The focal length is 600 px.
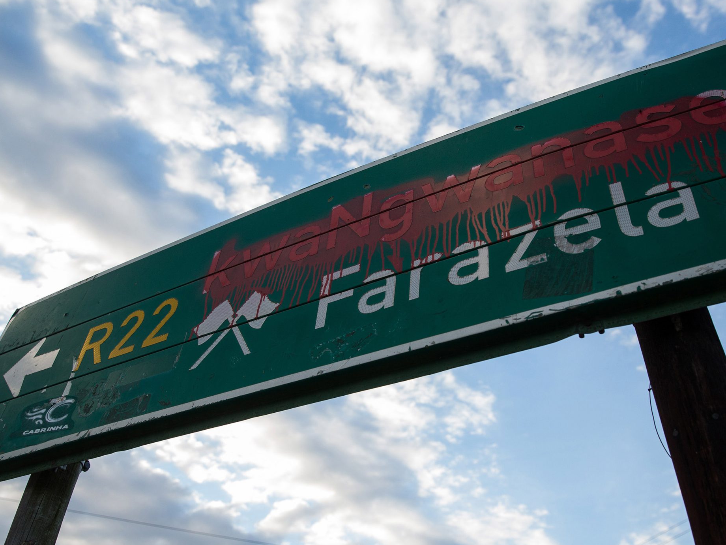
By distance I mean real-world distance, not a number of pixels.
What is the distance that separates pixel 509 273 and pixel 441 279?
0.35 meters

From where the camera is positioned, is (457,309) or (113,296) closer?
(457,309)

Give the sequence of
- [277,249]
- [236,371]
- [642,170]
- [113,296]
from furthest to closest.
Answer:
[113,296], [277,249], [236,371], [642,170]

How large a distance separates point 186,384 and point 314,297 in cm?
84

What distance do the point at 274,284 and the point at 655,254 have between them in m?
2.12

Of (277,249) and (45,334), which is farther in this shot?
(45,334)

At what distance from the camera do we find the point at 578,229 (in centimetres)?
253

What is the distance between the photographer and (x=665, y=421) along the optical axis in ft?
6.80

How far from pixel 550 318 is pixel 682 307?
0.48 meters

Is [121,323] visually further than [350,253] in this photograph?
Yes

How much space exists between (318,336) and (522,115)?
165cm

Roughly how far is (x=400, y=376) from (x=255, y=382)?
2.62 ft

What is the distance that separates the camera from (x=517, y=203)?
2.85 m

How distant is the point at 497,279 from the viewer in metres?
2.60

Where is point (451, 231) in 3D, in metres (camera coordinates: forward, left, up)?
(2.99, -0.44, 0.21)

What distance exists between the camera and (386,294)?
2.97 meters

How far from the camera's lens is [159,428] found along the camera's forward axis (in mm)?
3327

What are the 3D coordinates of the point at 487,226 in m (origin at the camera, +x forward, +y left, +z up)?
(2.87, -0.60, 0.22)

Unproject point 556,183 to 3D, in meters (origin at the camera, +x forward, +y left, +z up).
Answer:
(2.80, -0.91, 0.42)

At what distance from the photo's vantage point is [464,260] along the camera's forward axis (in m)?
2.81

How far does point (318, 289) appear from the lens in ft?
10.9

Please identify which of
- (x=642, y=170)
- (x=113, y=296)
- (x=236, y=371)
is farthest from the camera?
(x=113, y=296)

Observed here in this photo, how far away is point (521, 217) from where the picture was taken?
277cm
